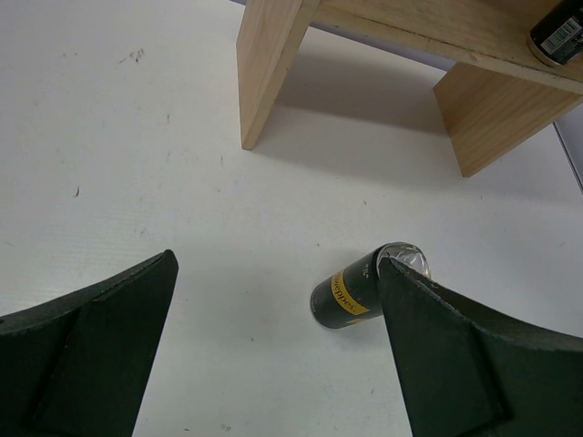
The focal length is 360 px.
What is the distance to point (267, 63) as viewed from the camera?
37.5 cm

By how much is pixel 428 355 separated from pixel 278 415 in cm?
30.6

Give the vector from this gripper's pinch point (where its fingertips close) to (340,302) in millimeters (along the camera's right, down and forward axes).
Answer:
(54, 62, 197)

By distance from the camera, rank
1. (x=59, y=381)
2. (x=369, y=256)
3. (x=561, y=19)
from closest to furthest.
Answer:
(x=59, y=381) < (x=369, y=256) < (x=561, y=19)

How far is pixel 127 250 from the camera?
0.368 m

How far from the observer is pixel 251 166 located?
46.3 centimetres

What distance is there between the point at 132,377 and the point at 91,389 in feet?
0.078

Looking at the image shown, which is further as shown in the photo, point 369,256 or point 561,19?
point 561,19

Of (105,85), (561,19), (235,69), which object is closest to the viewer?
(561,19)

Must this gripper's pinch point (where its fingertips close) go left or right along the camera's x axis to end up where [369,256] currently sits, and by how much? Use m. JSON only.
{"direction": "right", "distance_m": 0.075}

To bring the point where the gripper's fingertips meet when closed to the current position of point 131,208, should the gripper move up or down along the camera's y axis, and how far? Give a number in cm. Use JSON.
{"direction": "up", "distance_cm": 3.1}

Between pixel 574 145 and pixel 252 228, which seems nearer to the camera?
pixel 252 228

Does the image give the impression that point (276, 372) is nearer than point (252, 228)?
Yes

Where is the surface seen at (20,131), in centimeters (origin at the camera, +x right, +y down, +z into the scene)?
(-29.0, -9.6, 37.8)

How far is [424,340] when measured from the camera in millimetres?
100

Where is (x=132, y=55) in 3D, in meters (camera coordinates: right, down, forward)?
(-0.209, -0.219, 0.468)

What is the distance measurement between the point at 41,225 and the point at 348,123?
428mm

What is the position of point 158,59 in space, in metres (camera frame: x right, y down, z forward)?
(-0.178, -0.219, 0.480)

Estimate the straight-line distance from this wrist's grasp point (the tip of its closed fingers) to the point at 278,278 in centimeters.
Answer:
26.9

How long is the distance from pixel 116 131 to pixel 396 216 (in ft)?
1.264

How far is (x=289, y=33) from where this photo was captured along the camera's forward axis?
0.316 metres

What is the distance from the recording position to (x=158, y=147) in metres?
0.427

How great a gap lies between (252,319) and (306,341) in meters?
0.066

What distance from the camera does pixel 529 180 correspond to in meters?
0.671

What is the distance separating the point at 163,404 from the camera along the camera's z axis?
32.4cm

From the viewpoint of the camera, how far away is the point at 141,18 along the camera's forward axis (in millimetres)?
499

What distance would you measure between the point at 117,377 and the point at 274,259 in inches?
12.69
